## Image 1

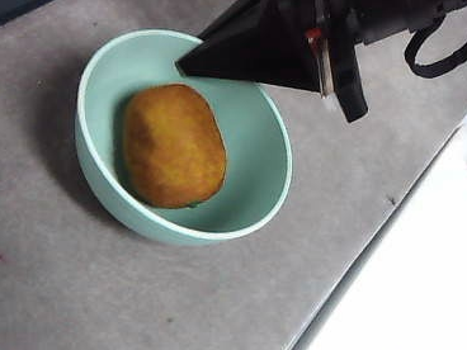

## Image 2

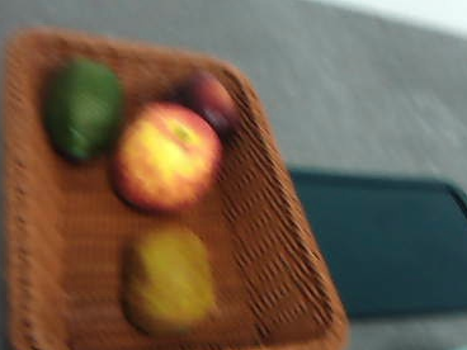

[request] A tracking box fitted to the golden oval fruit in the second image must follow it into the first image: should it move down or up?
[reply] Up.
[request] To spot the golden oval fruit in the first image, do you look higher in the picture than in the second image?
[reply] Yes.
